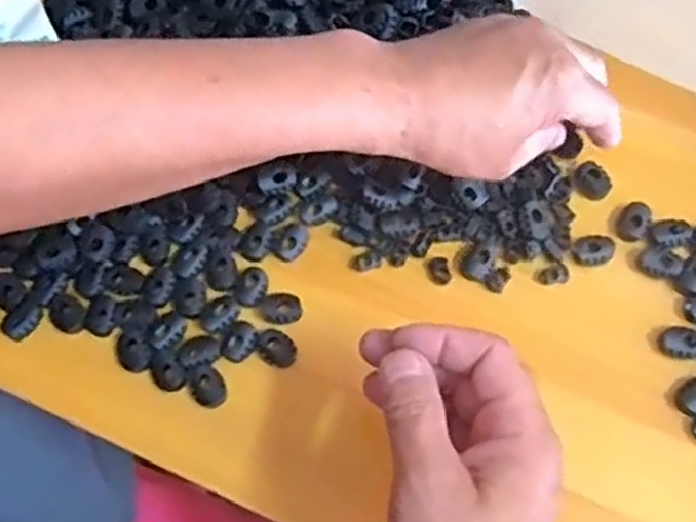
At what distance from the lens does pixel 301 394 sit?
1.405 feet

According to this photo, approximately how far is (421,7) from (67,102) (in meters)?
0.24

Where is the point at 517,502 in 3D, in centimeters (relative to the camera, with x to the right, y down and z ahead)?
(6.2, 8.9, 30.0)

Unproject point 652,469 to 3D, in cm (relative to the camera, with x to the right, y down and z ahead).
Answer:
(15.4, 10.5, 41.3)

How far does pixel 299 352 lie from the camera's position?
0.43 meters

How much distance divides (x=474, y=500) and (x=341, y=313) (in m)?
0.16

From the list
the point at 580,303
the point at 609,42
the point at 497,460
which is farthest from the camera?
the point at 609,42

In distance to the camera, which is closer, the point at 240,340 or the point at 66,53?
the point at 66,53

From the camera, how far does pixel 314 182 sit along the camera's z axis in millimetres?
464

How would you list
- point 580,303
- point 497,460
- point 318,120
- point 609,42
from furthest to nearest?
point 609,42, point 580,303, point 318,120, point 497,460

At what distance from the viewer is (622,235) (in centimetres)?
45.3

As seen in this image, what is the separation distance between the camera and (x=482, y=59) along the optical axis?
1.233 ft

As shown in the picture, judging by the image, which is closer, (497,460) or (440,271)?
(497,460)

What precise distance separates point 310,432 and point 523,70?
209mm

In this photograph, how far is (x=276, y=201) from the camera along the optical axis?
46.0cm

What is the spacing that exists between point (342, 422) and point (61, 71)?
0.22 meters

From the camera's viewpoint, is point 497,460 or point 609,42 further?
point 609,42

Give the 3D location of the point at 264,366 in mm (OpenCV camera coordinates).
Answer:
(-44, 56, 431)

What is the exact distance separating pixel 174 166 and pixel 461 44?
5.84 inches

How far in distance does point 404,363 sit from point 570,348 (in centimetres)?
13.6

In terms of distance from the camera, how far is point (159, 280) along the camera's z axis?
0.44 metres

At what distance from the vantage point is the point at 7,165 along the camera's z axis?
0.999 feet

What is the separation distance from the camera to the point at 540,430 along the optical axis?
31.5 cm
